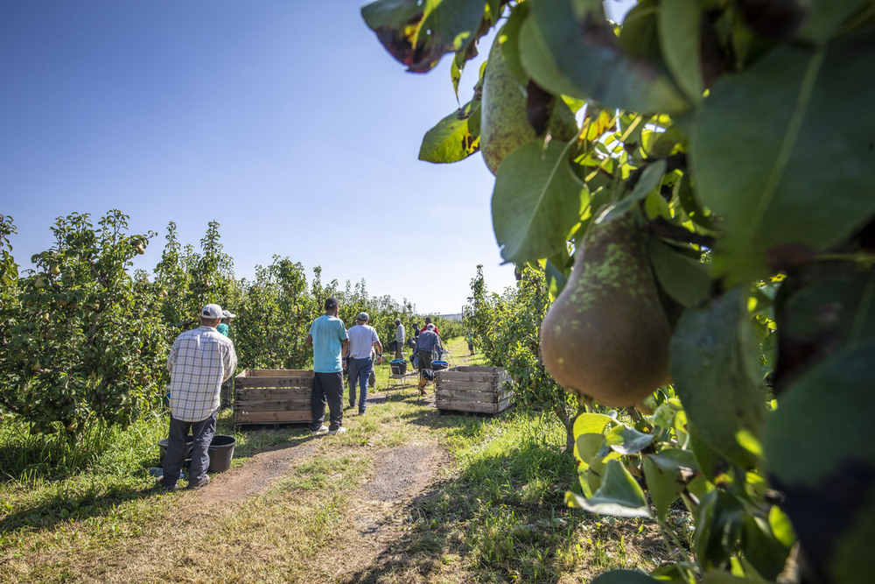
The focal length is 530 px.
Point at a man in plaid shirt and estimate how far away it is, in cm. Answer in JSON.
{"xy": [195, 395], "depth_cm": 486.6}
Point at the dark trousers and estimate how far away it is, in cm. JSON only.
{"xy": [182, 449], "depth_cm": 485.4}
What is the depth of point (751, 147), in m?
1.17
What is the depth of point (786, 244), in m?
1.16
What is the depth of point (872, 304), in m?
1.19
